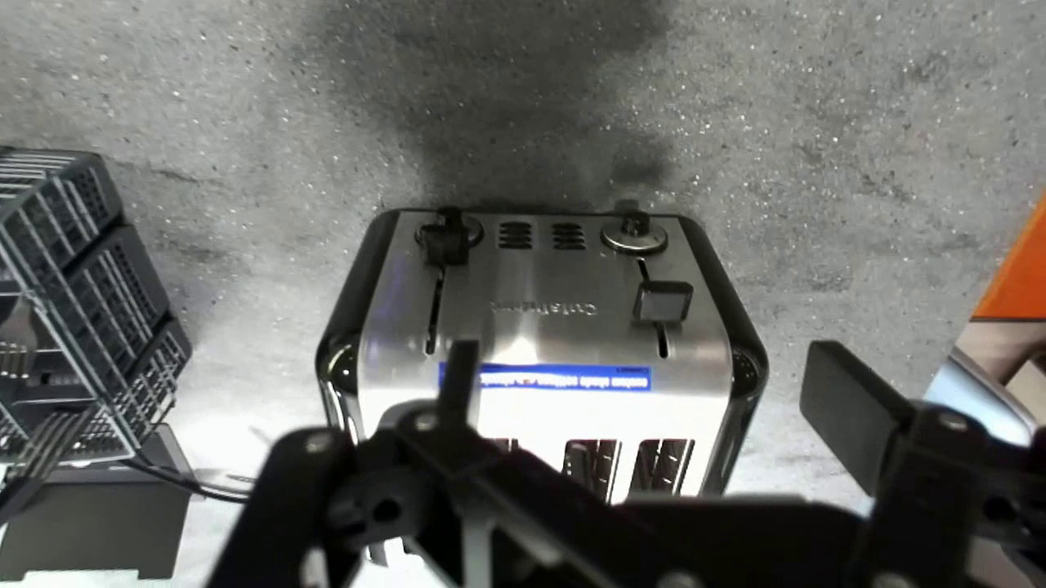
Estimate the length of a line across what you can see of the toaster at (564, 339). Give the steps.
True span ≈ 27.2 cm
Edge pixels: (344, 286), (764, 387)
Apparent span = √((764 - 344)² + (387 - 286)²) = 432 px
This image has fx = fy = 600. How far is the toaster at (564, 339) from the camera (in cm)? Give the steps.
Depth = focal length · true span / apparent span = 600 · 27.2 / 432 = 37.8 cm
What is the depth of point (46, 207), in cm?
40.1
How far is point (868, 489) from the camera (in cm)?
12.9
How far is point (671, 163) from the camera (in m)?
0.476
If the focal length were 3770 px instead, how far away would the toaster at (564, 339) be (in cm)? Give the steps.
Depth = focal length · true span / apparent span = 3770 · 27.2 / 432 = 237.4 cm
